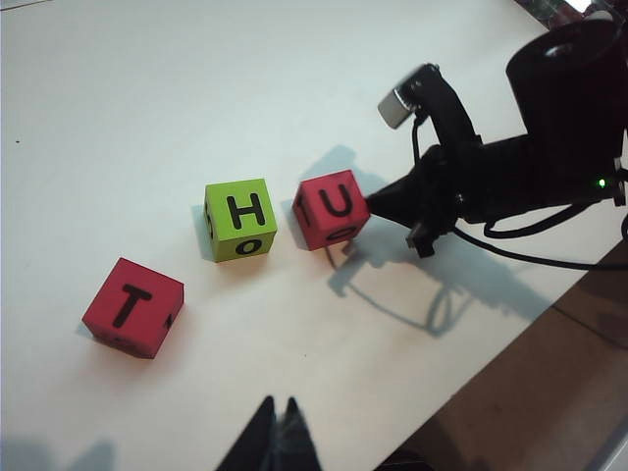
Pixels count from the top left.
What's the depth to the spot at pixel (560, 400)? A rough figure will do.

127 centimeters or so.

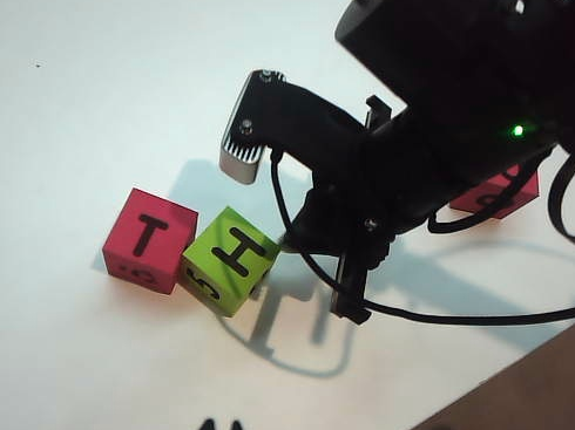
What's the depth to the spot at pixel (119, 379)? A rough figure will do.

37 centimeters or so.

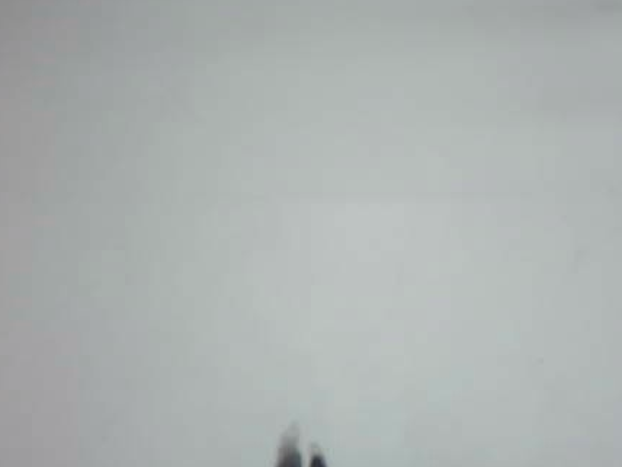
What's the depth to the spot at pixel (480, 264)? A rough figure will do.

28 centimeters or so.

